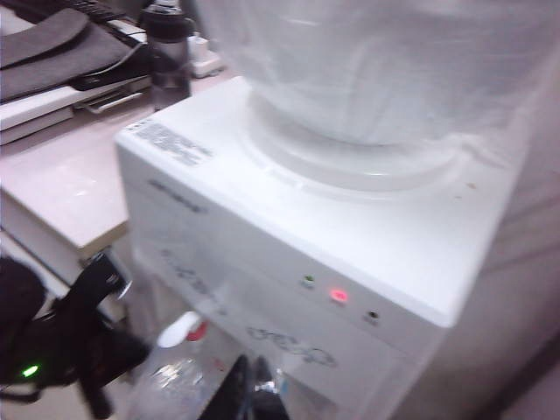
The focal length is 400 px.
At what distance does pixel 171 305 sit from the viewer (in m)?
0.45

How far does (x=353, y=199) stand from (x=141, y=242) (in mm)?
221

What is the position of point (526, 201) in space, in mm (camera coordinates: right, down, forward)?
(283, -8, 469)

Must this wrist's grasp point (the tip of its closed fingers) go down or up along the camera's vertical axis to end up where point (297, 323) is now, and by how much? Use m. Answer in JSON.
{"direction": "down", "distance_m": 0.051}

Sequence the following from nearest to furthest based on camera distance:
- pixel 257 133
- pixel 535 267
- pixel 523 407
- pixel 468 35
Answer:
pixel 468 35 → pixel 257 133 → pixel 535 267 → pixel 523 407

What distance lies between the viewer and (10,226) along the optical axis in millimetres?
698

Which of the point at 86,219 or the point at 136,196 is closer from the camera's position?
the point at 136,196

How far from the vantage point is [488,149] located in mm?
352

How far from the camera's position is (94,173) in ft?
2.01

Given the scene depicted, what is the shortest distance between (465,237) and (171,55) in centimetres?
57.0

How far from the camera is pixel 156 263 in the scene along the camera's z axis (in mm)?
397

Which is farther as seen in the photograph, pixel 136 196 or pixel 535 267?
pixel 535 267

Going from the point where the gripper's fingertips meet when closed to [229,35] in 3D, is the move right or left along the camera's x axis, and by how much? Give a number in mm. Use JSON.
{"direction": "left", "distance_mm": 27}

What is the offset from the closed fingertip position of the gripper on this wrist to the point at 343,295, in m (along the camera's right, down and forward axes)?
(0.047, 0.020, 0.166)

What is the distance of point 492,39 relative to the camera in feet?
0.69

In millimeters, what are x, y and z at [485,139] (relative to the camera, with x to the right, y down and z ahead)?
(176, -61, 352)

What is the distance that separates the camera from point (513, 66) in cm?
22.6

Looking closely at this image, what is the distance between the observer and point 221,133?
349 mm

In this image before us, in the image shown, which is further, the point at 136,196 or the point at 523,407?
the point at 523,407

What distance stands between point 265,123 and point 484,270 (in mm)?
389

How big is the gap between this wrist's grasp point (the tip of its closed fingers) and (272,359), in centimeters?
27.4

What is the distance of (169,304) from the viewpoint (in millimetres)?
448

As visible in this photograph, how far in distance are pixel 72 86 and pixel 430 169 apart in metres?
0.63

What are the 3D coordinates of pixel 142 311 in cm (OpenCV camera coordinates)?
(-23.0, 16.6, 64.4)

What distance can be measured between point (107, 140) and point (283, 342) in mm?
518

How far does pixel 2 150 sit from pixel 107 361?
1.445 ft

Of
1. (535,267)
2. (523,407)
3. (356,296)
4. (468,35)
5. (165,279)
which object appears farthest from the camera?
(523,407)
